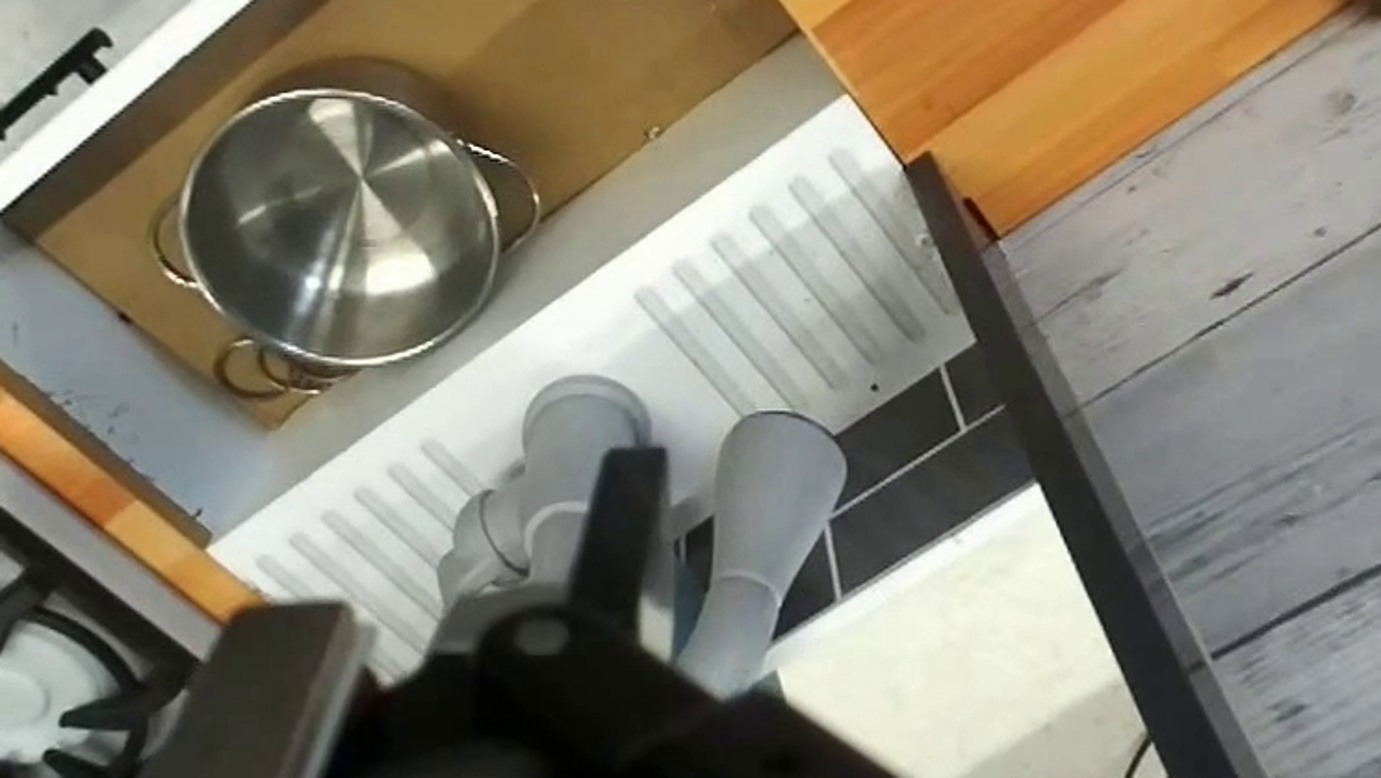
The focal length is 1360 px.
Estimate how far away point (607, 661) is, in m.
0.111
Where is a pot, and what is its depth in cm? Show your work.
Pixel: (348, 238)
Endpoints: (221, 127), (439, 345)
Apparent span = √((439 - 221)² + (345 - 127)²) = 308 px
Actual span ≈ 11.8 cm
Depth = focal length · actual span / apparent span = 1360 · 11.8 / 308 = 52.1 cm
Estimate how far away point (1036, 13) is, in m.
0.472
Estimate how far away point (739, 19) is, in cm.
57.1
